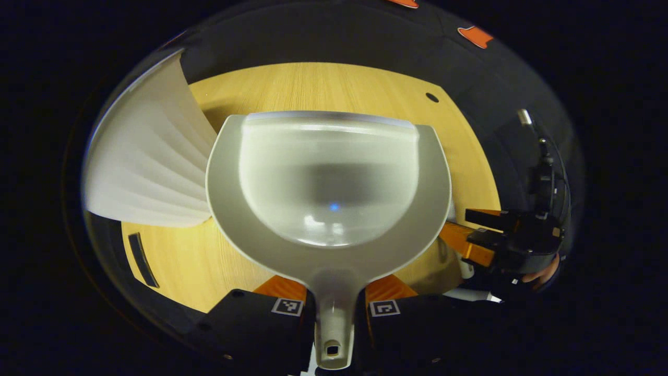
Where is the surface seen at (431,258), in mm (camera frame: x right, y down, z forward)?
(171, 134, 232)

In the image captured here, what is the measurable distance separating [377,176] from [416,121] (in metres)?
0.29

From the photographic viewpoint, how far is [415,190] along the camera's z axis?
156 mm

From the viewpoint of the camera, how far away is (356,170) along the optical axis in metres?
0.16

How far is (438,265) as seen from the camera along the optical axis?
0.23m

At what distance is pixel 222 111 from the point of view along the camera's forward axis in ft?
0.96

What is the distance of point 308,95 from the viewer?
32.5 cm

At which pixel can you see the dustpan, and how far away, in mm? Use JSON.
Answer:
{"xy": [329, 177], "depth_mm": 155}

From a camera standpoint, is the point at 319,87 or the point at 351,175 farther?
the point at 319,87

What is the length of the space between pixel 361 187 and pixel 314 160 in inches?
2.10

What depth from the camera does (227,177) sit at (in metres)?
0.13

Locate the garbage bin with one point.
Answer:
[148, 162]

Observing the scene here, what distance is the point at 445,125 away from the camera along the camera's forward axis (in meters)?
0.35

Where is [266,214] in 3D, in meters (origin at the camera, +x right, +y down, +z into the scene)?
(-0.062, 0.025, 0.145)

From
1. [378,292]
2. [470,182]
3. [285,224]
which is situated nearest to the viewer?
[378,292]

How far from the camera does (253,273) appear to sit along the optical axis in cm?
20.2

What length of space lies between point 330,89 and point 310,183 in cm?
33.3

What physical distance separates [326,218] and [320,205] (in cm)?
1.5

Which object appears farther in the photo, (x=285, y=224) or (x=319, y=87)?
(x=319, y=87)
